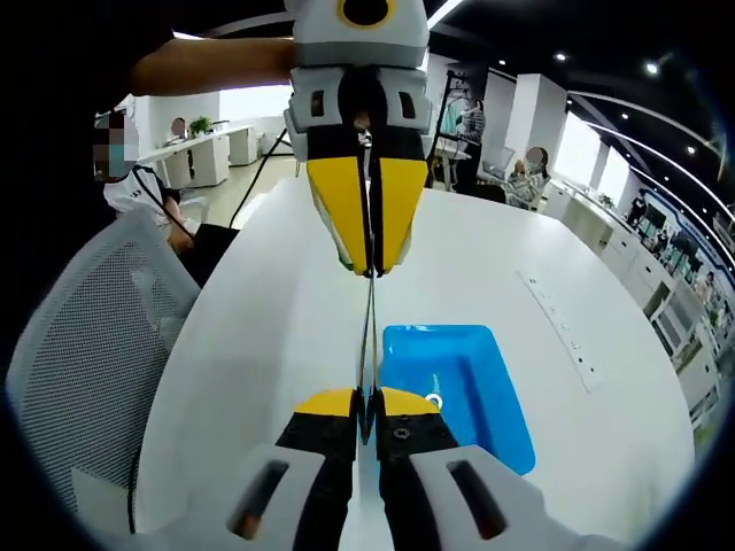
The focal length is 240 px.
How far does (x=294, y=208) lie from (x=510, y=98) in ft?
14.915

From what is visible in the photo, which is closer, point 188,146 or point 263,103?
point 188,146

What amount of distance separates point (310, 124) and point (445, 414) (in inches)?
10.26

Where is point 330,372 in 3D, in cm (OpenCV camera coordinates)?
(-4.1, 9.7, 24.1)

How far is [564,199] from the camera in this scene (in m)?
2.108

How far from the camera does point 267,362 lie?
237 millimetres

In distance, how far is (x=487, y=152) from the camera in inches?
115.82

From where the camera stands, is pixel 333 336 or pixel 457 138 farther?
pixel 457 138

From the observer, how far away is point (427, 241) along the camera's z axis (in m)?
0.478

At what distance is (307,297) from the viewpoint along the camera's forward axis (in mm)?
320

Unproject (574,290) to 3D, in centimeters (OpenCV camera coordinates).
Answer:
(48.7, 2.5, 42.2)

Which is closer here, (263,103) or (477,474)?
(477,474)

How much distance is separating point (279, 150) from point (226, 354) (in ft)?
15.002

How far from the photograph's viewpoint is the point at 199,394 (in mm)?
188

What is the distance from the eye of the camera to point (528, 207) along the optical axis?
5.667ft

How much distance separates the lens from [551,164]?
10.015 feet

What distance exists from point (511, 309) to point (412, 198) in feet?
1.143
